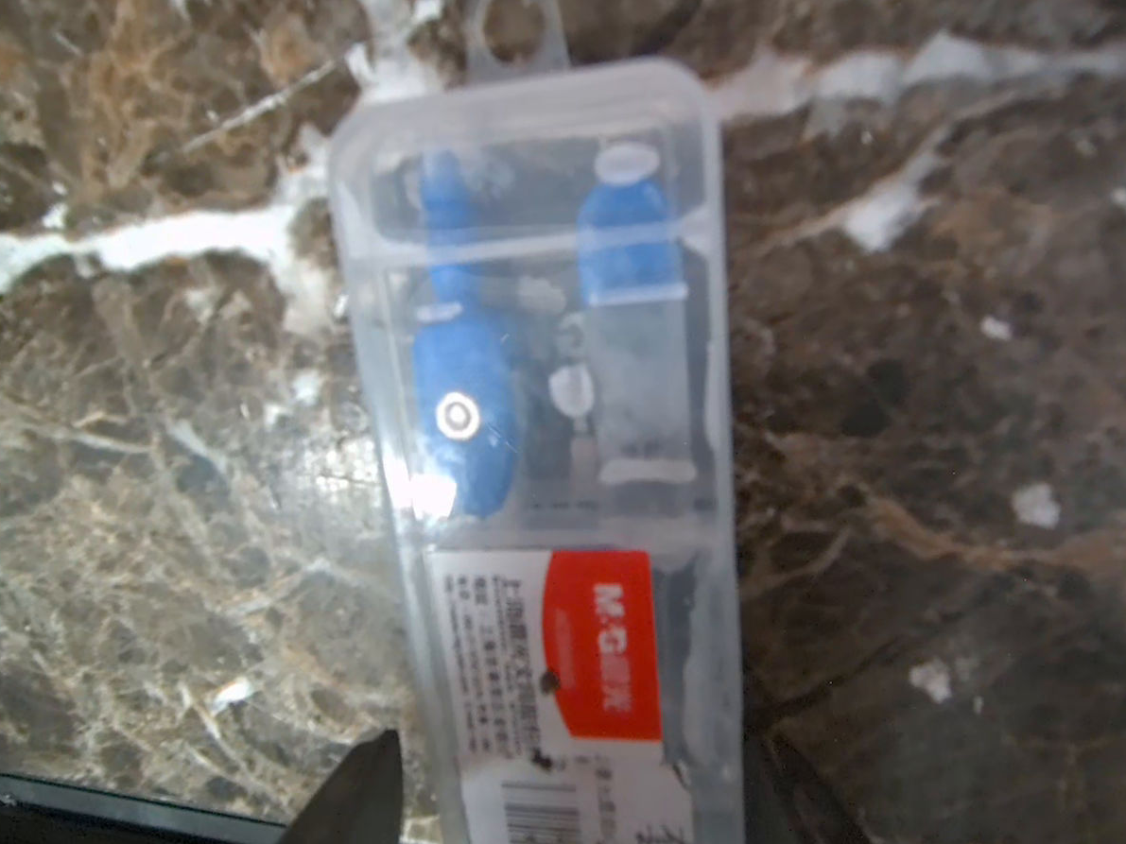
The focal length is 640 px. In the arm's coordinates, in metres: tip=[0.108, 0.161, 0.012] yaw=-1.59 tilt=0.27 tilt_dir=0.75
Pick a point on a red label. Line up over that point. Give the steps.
Red label: pixel (597, 583)
Where the gripper would land: (571, 763)
Gap right in the image ≈ 0.004 m
Gap up in the image ≈ 0.031 m
Image right, in the arm's axes = (cos(yaw), sin(yaw)) = (cos(-1.59), sin(-1.59)) = (-0.019, -1.000)
Image up, in the arm's axes = (-sin(yaw), cos(yaw)) = (1.000, -0.019)
Move = gap right × image right + gap up × image up = 0.004 × (-0.019, -1.000) + 0.031 × (1.000, -0.019) = (0.031, -0.005) m
Goal = tip + move = (0.108, 0.161) + (0.031, -0.005) = (0.139, 0.156) m
Distance to move = √(0.031² + (-0.005)²) = 0.031 m
Lined up before moving (within 0.02 m)? 0.031 ≥ 0.02, so no
